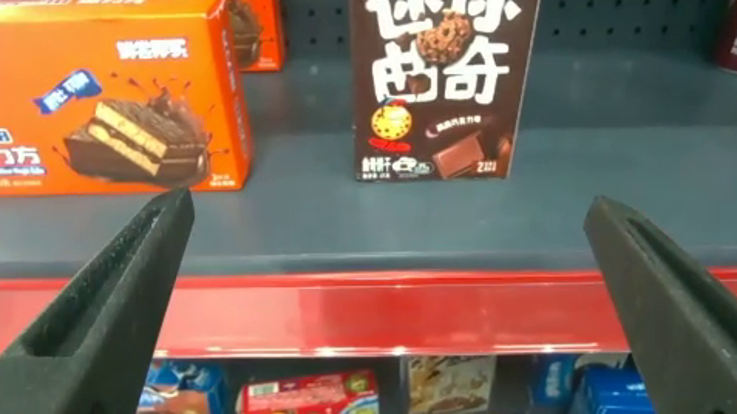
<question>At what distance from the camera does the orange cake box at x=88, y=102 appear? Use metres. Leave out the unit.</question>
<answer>0.269</answer>
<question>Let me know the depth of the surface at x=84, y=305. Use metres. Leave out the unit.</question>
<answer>0.086</answer>
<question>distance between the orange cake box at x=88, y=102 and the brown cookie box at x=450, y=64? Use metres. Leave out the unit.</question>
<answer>0.193</answer>
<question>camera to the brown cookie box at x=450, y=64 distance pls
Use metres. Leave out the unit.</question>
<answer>0.258</answer>
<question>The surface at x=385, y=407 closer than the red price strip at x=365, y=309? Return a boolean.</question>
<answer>False</answer>
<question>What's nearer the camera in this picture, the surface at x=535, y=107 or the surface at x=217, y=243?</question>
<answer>surface at x=217, y=243</answer>
